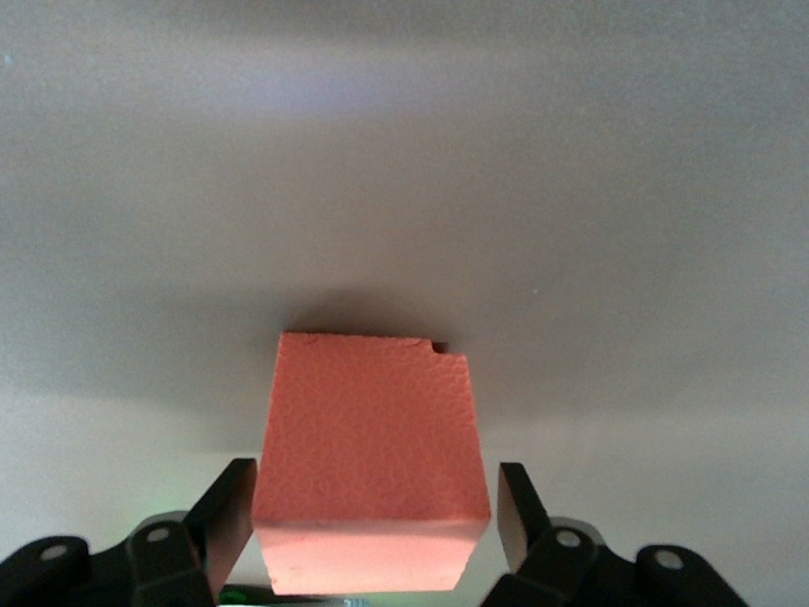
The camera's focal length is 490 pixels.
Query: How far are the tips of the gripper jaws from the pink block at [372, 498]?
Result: approximately 4.4 centimeters
